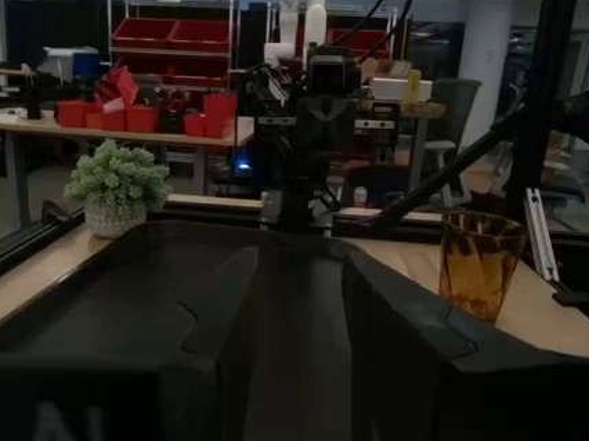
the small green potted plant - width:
131 mm
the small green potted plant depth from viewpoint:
680 mm
